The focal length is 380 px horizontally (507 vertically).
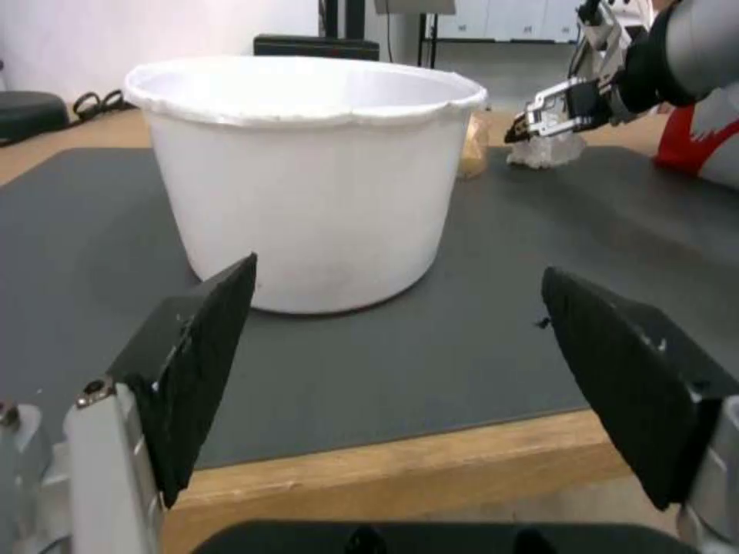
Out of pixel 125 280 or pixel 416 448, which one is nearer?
pixel 416 448

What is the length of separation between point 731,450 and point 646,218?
35.4 cm

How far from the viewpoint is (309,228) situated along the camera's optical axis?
186mm

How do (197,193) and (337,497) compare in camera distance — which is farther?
(197,193)

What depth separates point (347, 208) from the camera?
0.609 feet

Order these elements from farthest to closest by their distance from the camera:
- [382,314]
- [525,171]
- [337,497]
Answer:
[525,171] > [382,314] > [337,497]

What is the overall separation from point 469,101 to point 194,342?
0.554ft

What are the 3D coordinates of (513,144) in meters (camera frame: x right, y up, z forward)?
(0.185, 0.129, 0.476)

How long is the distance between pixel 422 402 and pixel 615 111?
35.5cm

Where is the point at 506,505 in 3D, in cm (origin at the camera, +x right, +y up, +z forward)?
(6.3, -7.8, 16.9)

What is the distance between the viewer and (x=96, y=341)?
0.191 m

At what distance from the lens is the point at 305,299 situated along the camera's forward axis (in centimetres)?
20.8

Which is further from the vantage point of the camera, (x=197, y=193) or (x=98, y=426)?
(x=197, y=193)

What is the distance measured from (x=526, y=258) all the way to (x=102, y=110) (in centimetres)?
63.5

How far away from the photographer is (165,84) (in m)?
0.254

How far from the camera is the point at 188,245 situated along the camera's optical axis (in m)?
0.223

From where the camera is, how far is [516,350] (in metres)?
0.205

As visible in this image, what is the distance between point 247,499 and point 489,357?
129 millimetres

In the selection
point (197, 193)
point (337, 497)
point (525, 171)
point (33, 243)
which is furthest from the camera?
point (525, 171)

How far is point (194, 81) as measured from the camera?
0.285m

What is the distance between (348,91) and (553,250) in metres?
0.208

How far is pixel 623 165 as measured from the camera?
492 mm

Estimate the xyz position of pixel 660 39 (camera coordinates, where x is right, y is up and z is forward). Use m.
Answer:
(0.250, 0.154, 0.317)
